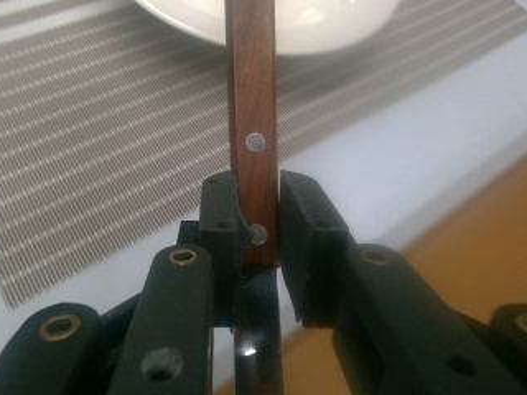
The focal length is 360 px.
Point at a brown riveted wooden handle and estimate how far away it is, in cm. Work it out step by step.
Position in the image: (251, 45)
Endpoints: (231, 132), (276, 131)
Apparent size = sqrt((276 - 231)^2 + (132 - 131)^2) = 45 px
Physical size ≈ 1.3 cm
Depth = focal length * physical size / apparent size = 360 * 1.3 / 45 = 10.4 cm
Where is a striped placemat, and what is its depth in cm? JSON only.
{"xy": [68, 91], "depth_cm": 21.1}
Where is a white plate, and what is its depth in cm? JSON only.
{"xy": [321, 25], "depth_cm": 23.5}
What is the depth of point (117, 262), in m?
0.18
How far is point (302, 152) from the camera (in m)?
0.22
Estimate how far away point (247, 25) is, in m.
0.10
